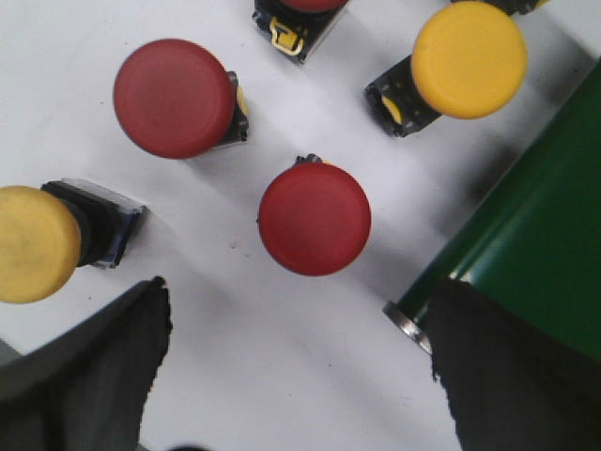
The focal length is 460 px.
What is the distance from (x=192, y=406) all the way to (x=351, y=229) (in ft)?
0.460

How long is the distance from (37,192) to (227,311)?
110 millimetres

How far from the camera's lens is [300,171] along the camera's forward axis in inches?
6.08

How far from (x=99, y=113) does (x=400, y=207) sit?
0.153 m

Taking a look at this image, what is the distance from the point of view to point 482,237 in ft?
0.547

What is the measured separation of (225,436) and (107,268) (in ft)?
0.343

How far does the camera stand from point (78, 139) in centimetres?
22.1

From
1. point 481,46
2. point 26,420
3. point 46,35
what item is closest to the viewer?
point 26,420

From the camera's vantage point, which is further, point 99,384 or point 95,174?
point 95,174

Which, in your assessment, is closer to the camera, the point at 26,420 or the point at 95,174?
the point at 26,420

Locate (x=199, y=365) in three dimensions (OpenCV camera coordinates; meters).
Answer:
(-0.051, 0.079, 0.233)

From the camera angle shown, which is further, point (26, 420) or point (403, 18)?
point (403, 18)

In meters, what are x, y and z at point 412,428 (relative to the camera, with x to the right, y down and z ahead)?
(0.058, 0.115, 0.242)

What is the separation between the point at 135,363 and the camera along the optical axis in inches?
3.66

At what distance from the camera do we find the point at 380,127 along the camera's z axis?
0.754 ft

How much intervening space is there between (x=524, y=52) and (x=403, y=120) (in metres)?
0.051

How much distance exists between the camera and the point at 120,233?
0.653ft

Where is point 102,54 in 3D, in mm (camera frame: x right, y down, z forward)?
(-93, -72, 220)

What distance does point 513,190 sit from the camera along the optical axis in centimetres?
16.9

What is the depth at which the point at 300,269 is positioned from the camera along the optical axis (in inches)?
6.16

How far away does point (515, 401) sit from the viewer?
76 millimetres

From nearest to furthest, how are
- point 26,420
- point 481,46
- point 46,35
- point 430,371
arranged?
point 26,420
point 481,46
point 46,35
point 430,371

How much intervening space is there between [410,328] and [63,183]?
15.4 cm
